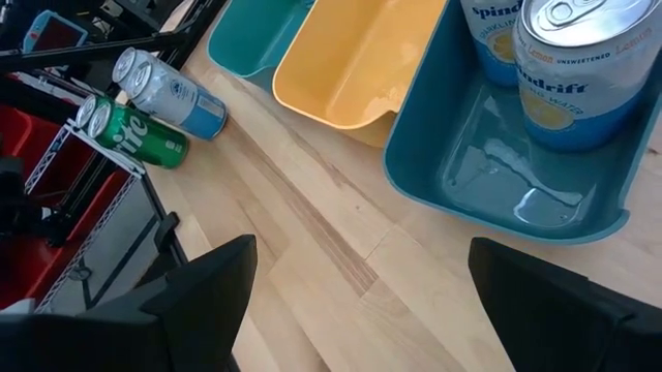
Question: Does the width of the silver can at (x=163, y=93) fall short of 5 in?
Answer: yep

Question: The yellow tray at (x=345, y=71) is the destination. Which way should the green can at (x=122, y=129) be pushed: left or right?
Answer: right

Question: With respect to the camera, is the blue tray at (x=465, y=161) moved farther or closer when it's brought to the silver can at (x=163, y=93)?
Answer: farther

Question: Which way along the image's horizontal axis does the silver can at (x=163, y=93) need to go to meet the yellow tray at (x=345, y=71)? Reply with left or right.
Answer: right

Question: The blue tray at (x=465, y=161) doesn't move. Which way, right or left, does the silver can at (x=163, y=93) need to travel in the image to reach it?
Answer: right

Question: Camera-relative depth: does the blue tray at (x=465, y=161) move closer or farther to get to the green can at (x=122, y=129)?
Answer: farther

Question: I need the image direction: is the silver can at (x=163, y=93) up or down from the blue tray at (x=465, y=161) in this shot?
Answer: up

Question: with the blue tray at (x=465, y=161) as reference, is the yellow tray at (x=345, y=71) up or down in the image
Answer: up

